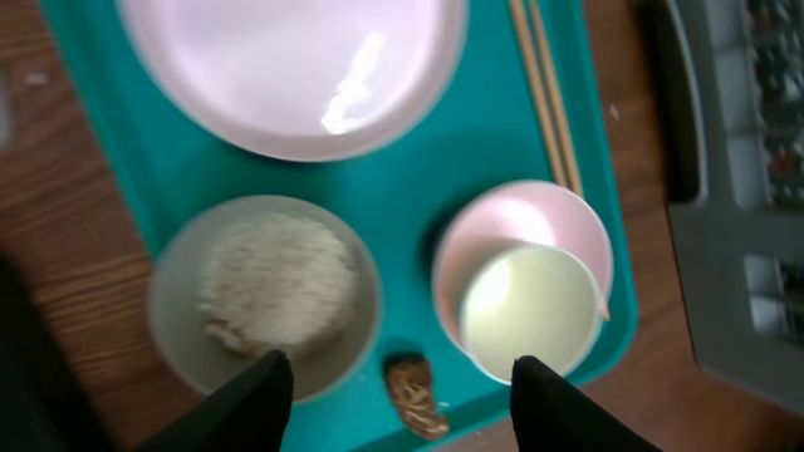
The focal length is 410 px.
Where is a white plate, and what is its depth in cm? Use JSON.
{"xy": [308, 77], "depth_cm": 24.9}
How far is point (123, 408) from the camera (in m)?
0.260
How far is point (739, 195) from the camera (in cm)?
26.8
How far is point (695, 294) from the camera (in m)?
0.327
